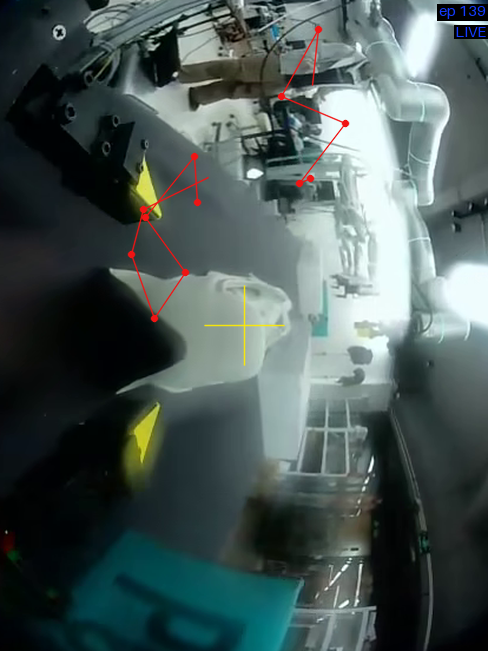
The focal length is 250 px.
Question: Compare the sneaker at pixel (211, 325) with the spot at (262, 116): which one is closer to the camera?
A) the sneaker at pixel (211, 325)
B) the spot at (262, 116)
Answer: A

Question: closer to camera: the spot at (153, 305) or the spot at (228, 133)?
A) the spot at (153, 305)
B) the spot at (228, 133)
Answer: A

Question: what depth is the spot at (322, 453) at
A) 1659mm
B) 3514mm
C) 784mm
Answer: B

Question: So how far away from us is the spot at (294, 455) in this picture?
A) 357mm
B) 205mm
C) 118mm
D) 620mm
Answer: D

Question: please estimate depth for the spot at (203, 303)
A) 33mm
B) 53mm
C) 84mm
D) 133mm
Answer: D

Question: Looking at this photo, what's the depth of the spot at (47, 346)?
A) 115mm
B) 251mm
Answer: A

